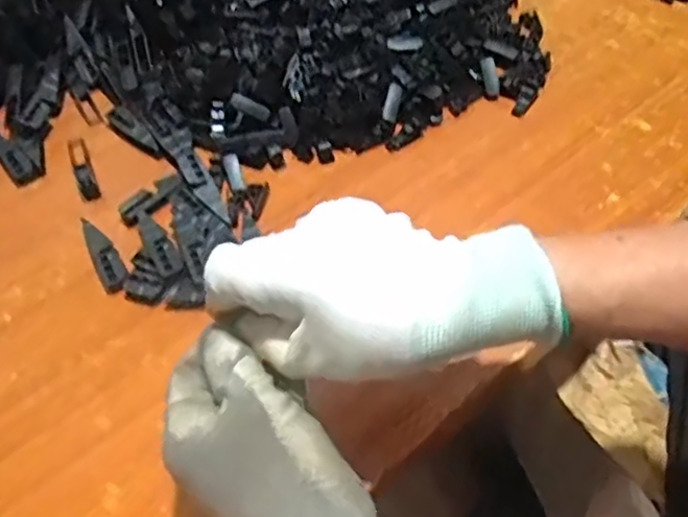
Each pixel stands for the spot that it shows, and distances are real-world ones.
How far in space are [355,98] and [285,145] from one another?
0.207ft

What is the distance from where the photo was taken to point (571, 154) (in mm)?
497

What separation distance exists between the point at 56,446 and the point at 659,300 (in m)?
0.331

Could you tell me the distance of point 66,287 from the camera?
475mm

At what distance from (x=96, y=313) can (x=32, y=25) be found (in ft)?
0.923

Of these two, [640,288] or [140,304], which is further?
[140,304]

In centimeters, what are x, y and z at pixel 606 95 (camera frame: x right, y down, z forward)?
(20.3, -12.6, 52.9)

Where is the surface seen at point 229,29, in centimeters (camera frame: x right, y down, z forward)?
(-9.2, -18.3, 55.6)

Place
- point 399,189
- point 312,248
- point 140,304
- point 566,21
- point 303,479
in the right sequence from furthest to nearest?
point 566,21 > point 399,189 > point 140,304 > point 312,248 > point 303,479

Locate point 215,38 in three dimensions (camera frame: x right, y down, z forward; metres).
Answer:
(-0.102, -0.176, 0.554)

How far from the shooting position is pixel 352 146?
1.699ft

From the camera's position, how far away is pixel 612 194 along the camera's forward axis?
1.558 ft

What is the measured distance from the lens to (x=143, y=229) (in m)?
0.479

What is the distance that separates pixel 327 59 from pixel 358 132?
69mm

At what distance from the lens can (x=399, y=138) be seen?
0.517 meters

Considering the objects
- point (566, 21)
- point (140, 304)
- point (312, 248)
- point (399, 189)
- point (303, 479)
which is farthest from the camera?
point (566, 21)

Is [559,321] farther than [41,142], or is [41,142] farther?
[41,142]

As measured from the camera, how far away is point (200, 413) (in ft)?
1.035

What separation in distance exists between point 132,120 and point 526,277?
374 mm

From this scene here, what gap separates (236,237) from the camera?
0.476 m

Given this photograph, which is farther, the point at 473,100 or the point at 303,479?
the point at 473,100

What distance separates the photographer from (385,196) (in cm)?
51.0

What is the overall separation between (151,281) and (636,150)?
351mm
